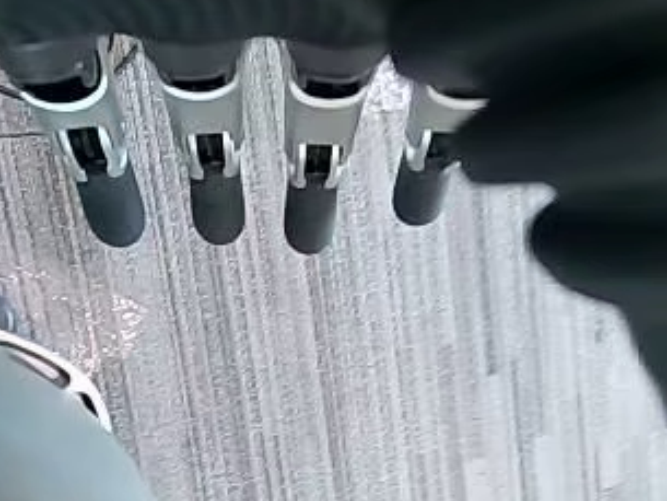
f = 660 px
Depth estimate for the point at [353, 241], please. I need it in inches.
28.1 in.
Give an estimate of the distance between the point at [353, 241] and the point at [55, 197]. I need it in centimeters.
30.6 cm.
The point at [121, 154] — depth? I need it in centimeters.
15.2 cm.
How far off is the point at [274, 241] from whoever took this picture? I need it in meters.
0.670 m.
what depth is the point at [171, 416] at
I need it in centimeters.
62.2 cm.
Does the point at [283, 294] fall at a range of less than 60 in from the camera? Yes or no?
Yes.
